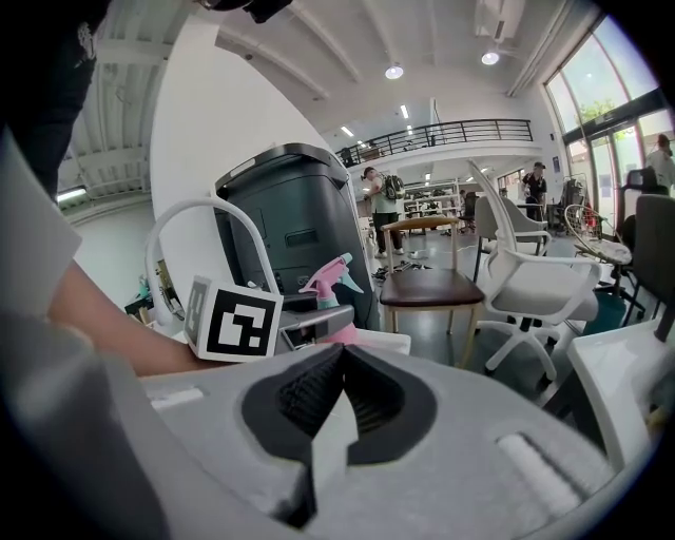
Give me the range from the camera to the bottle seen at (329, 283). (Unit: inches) 9.8 inches, roughly.
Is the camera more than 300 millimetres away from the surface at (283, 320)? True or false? False.
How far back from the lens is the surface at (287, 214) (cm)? That's 54.4 centimetres.
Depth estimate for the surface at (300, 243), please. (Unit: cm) I'd estimate 56.2 centimetres.
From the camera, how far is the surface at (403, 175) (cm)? Estimated at 498.5 centimetres.
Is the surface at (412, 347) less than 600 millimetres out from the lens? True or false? False.
